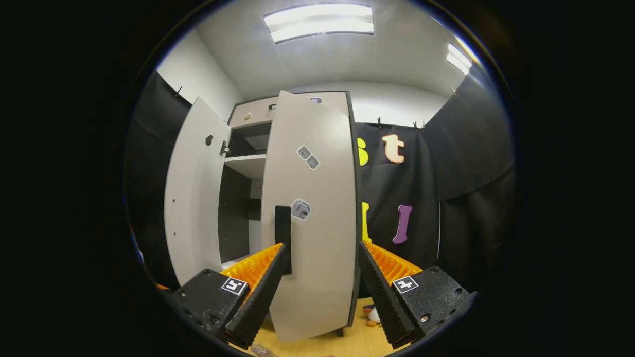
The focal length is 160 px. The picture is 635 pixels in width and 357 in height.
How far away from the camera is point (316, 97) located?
530mm

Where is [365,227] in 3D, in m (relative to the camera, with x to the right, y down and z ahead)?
(0.295, 0.339, 0.888)

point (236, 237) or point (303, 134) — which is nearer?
point (303, 134)

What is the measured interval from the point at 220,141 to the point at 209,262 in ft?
1.798

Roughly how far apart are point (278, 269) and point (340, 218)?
0.300 meters

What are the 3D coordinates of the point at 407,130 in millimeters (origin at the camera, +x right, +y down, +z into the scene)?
(762, -482, 1102)

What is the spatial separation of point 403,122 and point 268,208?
1.385 m

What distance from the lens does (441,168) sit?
86.7 centimetres

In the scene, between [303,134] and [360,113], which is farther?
[360,113]

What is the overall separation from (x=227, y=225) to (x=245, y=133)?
483 millimetres

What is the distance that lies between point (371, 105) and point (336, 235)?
1.366 m

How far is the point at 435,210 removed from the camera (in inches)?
34.08

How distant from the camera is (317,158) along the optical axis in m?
0.406

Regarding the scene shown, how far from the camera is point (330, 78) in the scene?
158.0 cm

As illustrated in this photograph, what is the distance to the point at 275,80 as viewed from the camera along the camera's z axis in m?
1.604

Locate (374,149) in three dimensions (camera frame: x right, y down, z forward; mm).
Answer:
(419, -249, 1074)

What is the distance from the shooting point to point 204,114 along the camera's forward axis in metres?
0.375

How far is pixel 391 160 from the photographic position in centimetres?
102.3

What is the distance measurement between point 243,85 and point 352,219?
7.616ft

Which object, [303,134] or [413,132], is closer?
[303,134]

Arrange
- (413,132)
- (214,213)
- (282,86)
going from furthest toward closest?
(282,86) > (413,132) > (214,213)

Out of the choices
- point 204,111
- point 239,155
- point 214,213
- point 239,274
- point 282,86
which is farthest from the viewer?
point 282,86

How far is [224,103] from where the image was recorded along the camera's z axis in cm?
134.7
